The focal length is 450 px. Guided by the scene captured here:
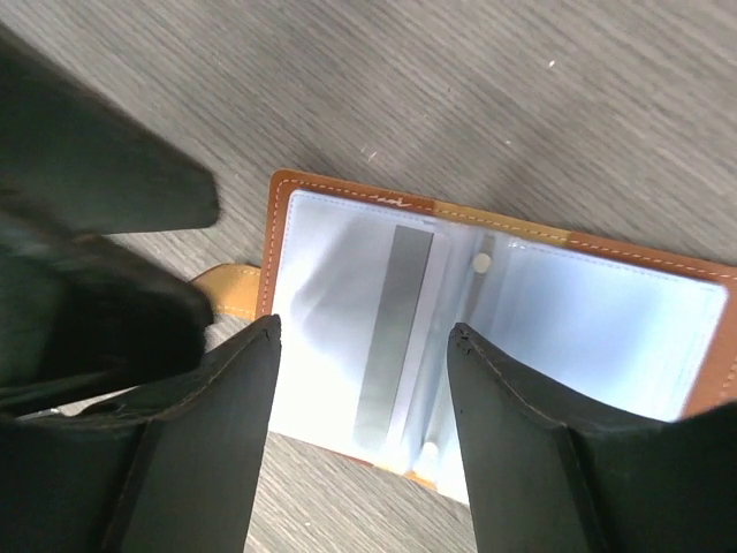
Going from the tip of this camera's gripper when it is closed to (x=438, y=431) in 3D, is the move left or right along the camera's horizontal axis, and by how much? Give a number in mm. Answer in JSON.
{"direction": "right", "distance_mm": 27}

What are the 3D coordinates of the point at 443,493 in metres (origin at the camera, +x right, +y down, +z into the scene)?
(0.027, 0.079, 0.164)

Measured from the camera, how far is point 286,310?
16.5 centimetres

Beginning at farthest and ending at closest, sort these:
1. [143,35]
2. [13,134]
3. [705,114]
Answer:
1. [143,35]
2. [705,114]
3. [13,134]

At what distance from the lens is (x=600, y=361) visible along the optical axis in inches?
5.42

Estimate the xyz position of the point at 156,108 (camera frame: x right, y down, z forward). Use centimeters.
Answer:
(-8.4, -6.6, 17.6)

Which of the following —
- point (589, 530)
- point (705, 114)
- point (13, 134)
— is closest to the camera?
point (589, 530)

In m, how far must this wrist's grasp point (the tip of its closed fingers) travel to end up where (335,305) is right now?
0.016

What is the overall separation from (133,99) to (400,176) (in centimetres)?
11.3

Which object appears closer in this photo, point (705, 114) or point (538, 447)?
point (538, 447)

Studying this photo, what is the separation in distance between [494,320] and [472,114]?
6.7 cm

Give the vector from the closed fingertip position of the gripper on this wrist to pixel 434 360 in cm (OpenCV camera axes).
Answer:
(2.5, 1.1, 0.5)

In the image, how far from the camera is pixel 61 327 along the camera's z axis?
62mm

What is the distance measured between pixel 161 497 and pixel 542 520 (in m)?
0.060

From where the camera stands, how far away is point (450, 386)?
146 millimetres

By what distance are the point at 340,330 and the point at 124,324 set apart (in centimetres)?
10.0

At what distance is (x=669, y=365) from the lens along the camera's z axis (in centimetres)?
13.2

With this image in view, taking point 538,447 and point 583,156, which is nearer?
point 538,447

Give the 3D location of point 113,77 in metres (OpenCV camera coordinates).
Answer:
(-0.103, -0.079, 0.179)

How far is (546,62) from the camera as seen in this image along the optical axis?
136 millimetres

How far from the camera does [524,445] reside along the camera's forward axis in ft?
0.254

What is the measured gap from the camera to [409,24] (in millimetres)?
145

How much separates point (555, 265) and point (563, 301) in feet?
0.037

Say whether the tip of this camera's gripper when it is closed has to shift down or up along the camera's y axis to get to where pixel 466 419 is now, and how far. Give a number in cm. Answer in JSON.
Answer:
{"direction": "down", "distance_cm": 2.1}

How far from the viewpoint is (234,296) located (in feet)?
0.582

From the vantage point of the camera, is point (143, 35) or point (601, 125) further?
point (143, 35)
